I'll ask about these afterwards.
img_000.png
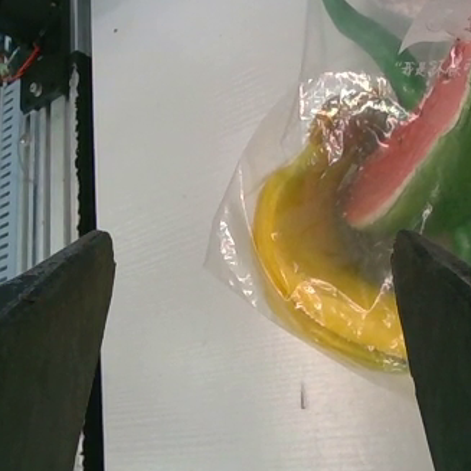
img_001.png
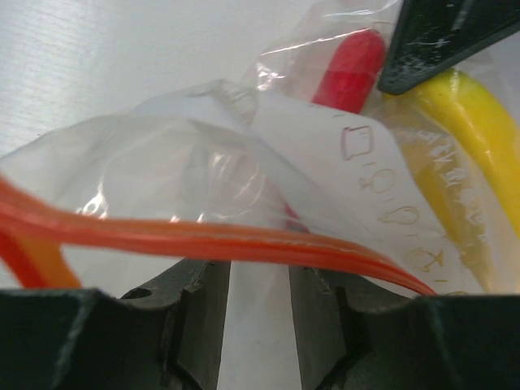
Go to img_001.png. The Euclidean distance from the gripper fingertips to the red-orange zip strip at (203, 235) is 4.0 cm.
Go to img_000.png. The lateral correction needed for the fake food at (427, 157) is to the right.
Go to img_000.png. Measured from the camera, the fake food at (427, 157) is 24.5 cm away.
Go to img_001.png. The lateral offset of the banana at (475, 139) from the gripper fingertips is 10.7 cm to the right.
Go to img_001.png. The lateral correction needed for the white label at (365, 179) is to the right.
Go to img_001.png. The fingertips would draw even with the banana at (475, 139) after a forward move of 3.7 cm.
